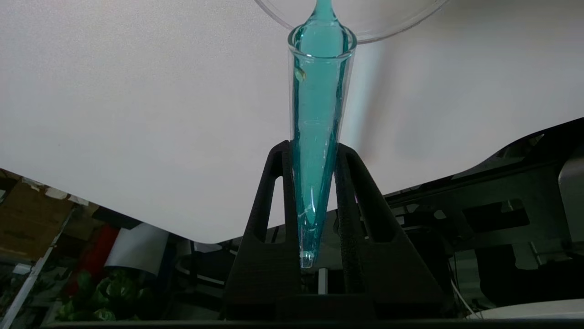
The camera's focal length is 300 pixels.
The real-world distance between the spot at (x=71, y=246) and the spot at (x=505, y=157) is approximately 379.9 cm.
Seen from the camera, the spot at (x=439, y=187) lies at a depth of 28.4 cm.
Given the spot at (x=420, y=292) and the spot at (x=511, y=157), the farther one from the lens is the spot at (x=511, y=157).
